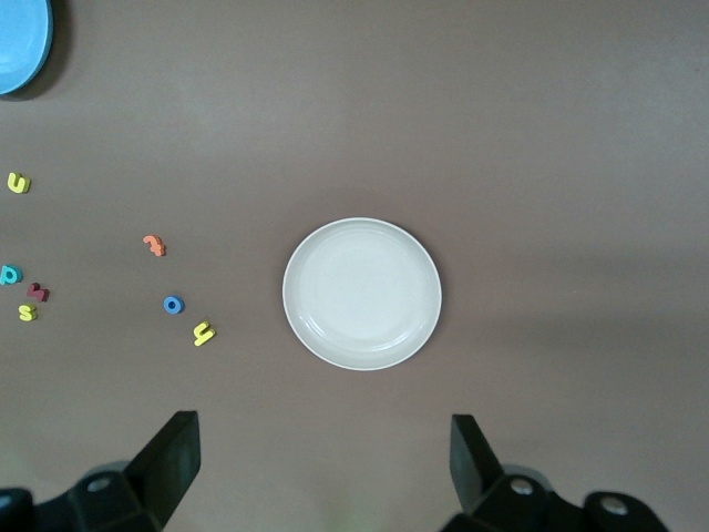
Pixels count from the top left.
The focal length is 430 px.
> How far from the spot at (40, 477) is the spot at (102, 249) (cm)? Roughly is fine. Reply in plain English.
The distance separating the spot at (102, 249) and the spot at (40, 477) is roughly 43cm.
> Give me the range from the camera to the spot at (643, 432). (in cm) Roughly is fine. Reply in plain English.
Seen from the camera, the spot at (643, 432) lies at a depth of 55cm.
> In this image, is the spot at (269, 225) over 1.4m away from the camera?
no
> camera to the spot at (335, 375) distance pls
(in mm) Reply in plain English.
The distance between the lens and the spot at (335, 375) is 591mm.
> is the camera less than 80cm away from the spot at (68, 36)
yes
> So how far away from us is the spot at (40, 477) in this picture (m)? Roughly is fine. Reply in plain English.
The spot at (40, 477) has a depth from the camera of 0.71m.
